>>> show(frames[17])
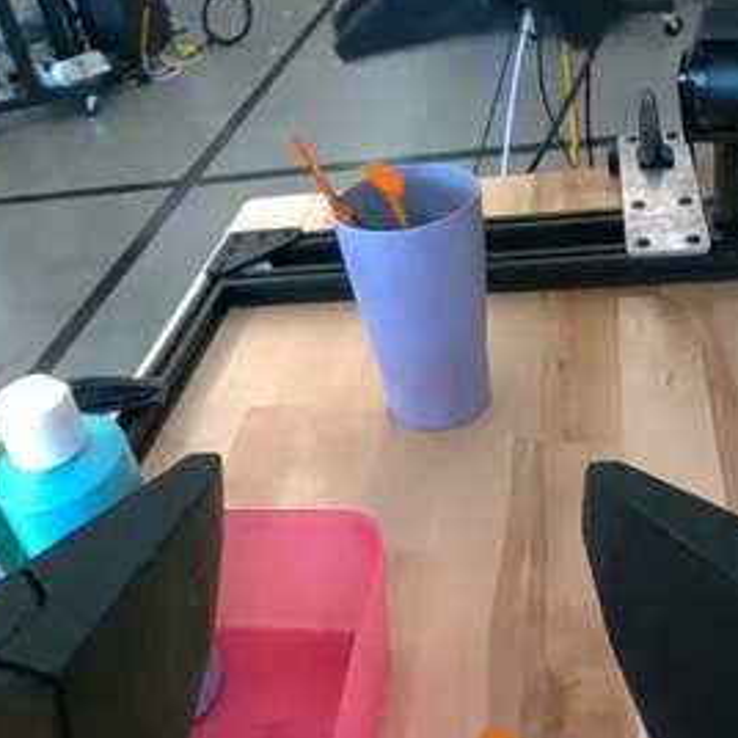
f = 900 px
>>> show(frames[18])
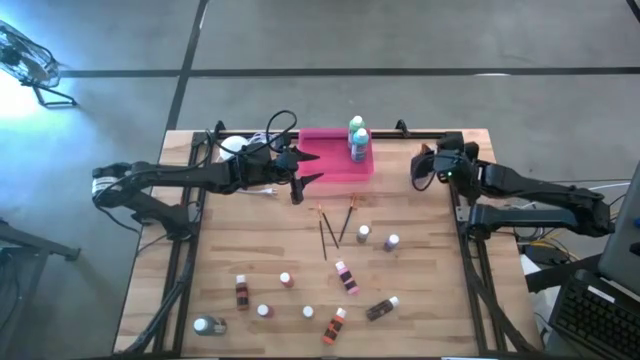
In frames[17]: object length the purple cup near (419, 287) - 14.2 centimeters.
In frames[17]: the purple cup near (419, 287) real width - 6.7 centimeters.
